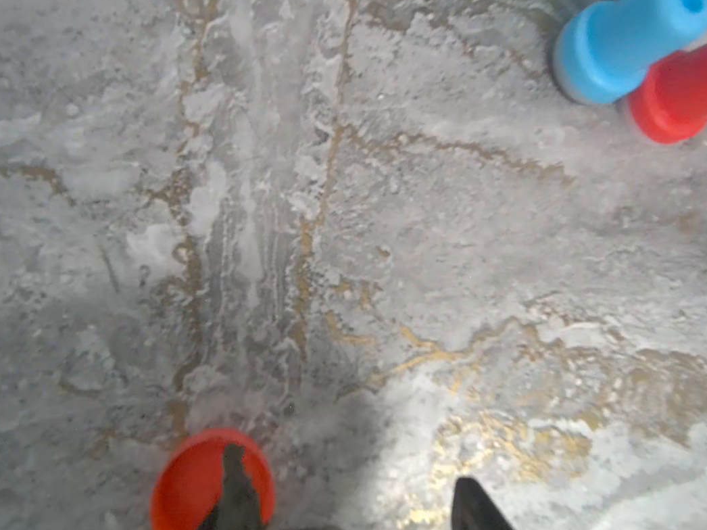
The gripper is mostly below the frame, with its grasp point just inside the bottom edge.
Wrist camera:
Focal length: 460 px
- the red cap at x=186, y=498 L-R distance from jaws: Left: 3.8 cm
